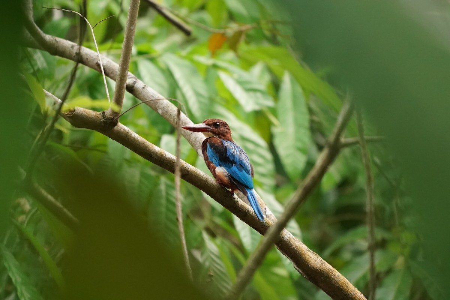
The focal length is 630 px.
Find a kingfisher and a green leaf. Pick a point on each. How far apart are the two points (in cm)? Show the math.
Kingfisher: pixel (227, 160), depth: about 113.8 cm
Green leaf: pixel (292, 128), depth: about 150.7 cm
Offset in the image plane: about 17.4 cm
Depth offset = 150.7 - 113.8 = 36.9 cm
Distance = sqrt(offset in the image plane^2 + depth offset^2) = sqrt(17.4^2 + 36.9^2) = 40.8 cm
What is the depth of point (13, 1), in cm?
51.2
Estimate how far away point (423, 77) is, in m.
0.488
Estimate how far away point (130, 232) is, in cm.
52.0
